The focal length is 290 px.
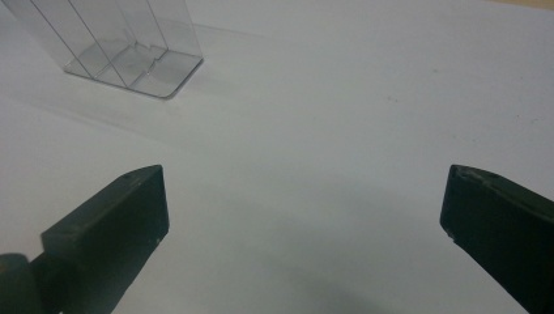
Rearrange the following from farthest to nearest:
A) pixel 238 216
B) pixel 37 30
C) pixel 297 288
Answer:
pixel 37 30 > pixel 238 216 > pixel 297 288

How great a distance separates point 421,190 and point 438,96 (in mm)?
85

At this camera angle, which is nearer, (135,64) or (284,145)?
(284,145)

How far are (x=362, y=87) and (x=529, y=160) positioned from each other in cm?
11.7

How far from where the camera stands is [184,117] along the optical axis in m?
0.22

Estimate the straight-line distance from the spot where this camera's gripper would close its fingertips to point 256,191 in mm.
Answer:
70

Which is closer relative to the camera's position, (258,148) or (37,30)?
(258,148)

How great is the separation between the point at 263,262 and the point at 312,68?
0.16m

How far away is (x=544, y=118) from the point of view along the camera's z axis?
192 millimetres

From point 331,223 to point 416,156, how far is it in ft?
0.24

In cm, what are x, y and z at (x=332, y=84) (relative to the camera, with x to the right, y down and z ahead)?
(4.5, -5.8, 22.8)

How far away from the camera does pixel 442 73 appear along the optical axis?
22.5 cm

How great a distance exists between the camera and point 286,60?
0.820 feet

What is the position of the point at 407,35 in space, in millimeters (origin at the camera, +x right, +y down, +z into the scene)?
(118, -109, 256)

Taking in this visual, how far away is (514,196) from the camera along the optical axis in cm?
6.6

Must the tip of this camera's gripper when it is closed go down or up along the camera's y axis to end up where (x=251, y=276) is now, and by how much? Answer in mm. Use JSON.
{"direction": "down", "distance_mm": 56}

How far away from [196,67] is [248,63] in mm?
47

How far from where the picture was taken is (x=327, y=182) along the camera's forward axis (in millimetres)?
177

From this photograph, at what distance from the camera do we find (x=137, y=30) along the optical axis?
20.5cm

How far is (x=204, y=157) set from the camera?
0.20m

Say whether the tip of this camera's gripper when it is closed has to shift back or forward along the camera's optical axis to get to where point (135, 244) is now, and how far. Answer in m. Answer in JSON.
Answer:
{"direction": "back", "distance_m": 0.040}

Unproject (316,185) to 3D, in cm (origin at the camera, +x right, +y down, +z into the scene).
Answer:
(2.5, 1.8, 17.7)

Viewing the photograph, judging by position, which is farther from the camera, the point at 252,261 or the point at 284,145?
the point at 284,145

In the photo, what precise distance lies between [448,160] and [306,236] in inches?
4.09

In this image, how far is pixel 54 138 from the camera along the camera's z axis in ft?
0.72

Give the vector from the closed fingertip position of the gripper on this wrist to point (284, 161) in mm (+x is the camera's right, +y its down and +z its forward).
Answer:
(-4, -3, 77)

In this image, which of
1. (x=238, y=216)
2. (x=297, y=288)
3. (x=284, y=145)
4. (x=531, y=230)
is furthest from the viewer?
(x=284, y=145)
